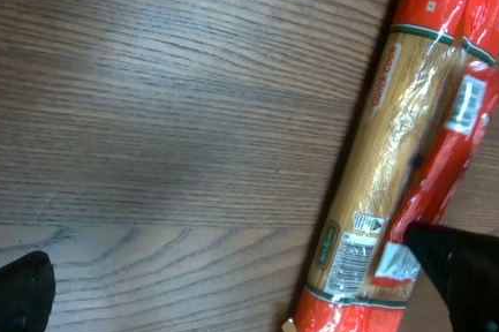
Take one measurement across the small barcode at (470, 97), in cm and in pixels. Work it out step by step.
True size ≈ 3.5 cm
Opposite edges: (458, 131), (477, 78)
Apparent size = √((477 − 458)² + (131 − 78)²) = 56 px
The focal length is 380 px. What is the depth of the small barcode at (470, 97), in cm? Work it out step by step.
Depth = focal length × true size ÷ apparent size = 380 × 3.5 ÷ 56 = 23.8 cm
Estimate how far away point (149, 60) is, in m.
0.198
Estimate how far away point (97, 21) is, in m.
0.185
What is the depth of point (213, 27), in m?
0.207
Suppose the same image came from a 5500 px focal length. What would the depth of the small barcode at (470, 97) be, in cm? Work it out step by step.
Depth = focal length × true size ÷ apparent size = 5500 × 3.5 ÷ 56 = 343.8 cm
